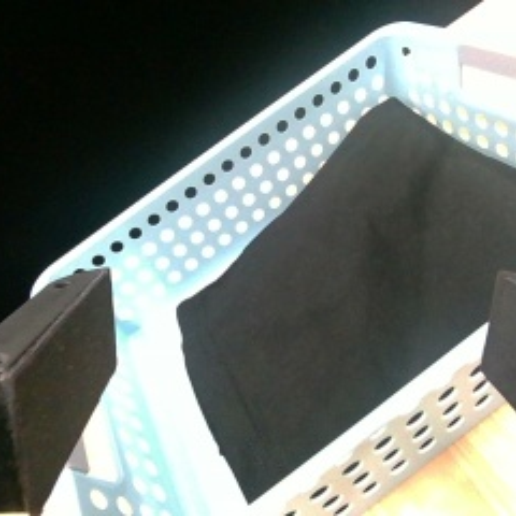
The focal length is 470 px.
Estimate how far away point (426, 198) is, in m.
0.280
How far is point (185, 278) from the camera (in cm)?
34.0
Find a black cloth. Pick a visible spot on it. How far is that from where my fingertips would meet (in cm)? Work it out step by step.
Where the fingertips would meet: at (290, 285), depth ≈ 11.2 cm
Black cloth: at (349, 295), depth ≈ 25.1 cm
Forward = object depth - fingertip depth = 25.1 - 11.2 = 13.9 cm
Right of the fingertips ≈ 4.3 cm
Down from the fingertips ≈ 1.4 cm
Total distance = √(forward² + right² + down²) = √(13.9² + 4.3² + 1.4²) = 14.6 cm
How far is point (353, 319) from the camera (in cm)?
24.3
